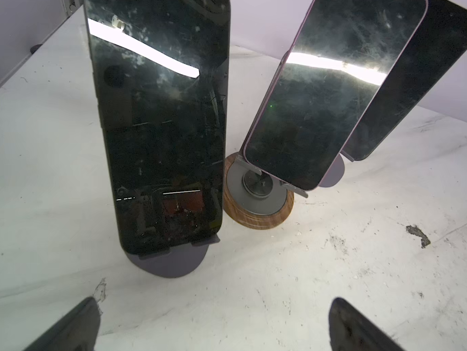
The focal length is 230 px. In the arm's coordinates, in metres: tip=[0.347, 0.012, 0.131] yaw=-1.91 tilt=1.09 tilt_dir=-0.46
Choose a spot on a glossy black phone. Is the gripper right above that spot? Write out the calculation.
Glossy black phone: at (159, 24)
Going straight down, the gripper lands at: (184, 332)
Offset right in the image ~ -0.036 m
Offset up in the image ~ 0.111 m
Image right, in the arm's axes = (cos(yaw), sin(yaw)) = (cos(-1.91), sin(-1.91)) = (-0.333, -0.943)
Image up, in the arm's axes = (-sin(yaw), cos(yaw)) = (0.943, -0.333)
Move = offset right * image right + offset up * image up = -0.036 * (-0.333, -0.943) + 0.111 * (0.943, -0.333) = (0.117, -0.003) m
New position = tip + move = (0.347, 0.012) + (0.117, -0.003) = (0.464, 0.009) m
Distance to move = sqrt(0.117**2 + (-0.003)**2) = 0.117 m
Lined up (within 0.02 m)? 0.117 >= 0.02, so no
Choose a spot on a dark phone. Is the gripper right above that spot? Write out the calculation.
Dark phone: at (365, 15)
Going straight down, the gripper lands at: (184, 332)
Offset right in the image ~ 0.095 m
Offset up in the image ~ 0.163 m
Image right, in the arm's axes = (cos(yaw), sin(yaw)) = (cos(-1.91), sin(-1.91)) = (-0.333, -0.943)
Image up, in the arm's axes = (-sin(yaw), cos(yaw)) = (0.943, -0.333)
Move = offset right * image right + offset up * image up = 0.095 * (-0.333, -0.943) + 0.163 * (0.943, -0.333) = (0.122, -0.144) m
New position = tip + move = (0.347, 0.012) + (0.122, -0.144) = (0.469, -0.132) m
Distance to move = sqrt(0.122**2 + (-0.144)**2) = 0.189 m
Lined up (within 0.02 m)? 0.189 >= 0.02, so no
